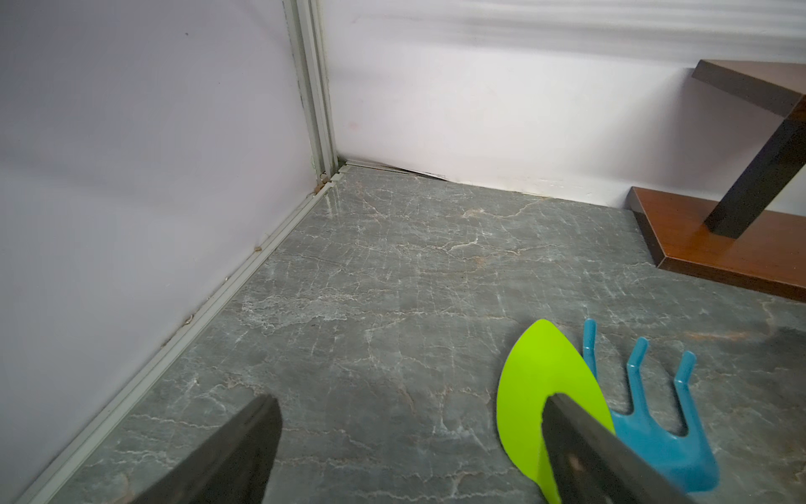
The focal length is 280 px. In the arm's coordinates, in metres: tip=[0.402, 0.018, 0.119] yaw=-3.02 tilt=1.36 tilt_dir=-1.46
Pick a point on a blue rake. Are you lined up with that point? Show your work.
Blue rake: at (681, 457)
Spot straight below the gripper: (402, 498)
Error right in the image ≈ 0.174 m
Error up in the image ≈ 0.017 m
Image right, in the arm's axes = (cos(yaw), sin(yaw)) = (cos(-3.02), sin(-3.02)) = (-0.993, -0.121)
Image up, in the arm's axes = (-sin(yaw), cos(yaw)) = (0.121, -0.993)
Move = error right × image right + error up × image up = 0.174 × (-0.993, -0.121) + 0.017 × (0.121, -0.993) = (-0.171, -0.038) m
Target = tip + move = (0.402, 0.018) + (-0.171, -0.038) = (0.231, -0.020) m
Length of the move = √((-0.171)² + (-0.038)²) = 0.175 m
Lined up (within 0.02 m)? 0.175 ≥ 0.02, so no
